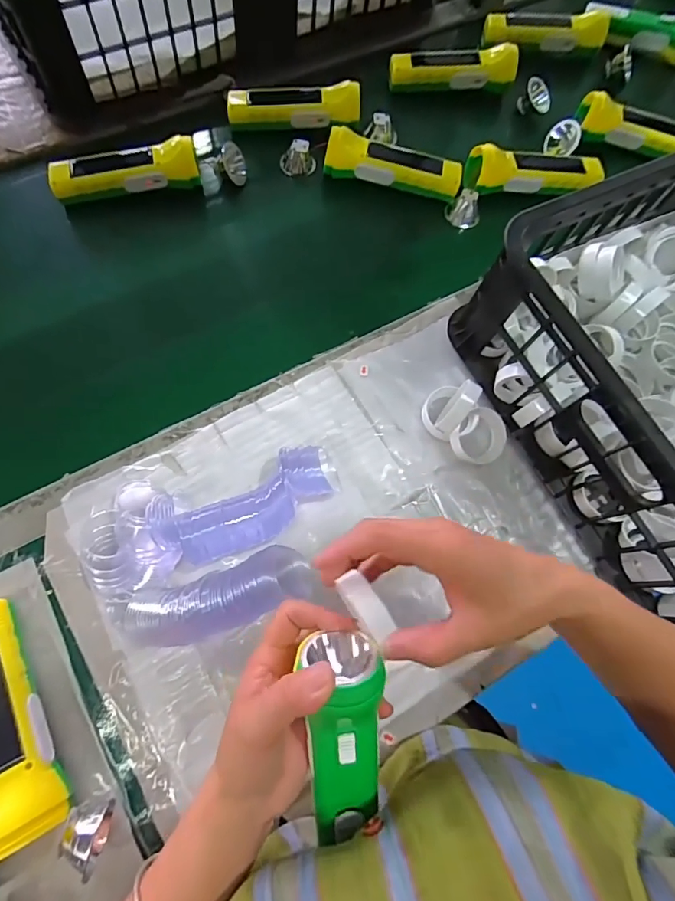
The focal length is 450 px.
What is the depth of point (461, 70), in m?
0.574
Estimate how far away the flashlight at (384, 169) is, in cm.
53.1
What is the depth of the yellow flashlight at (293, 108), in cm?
55.8
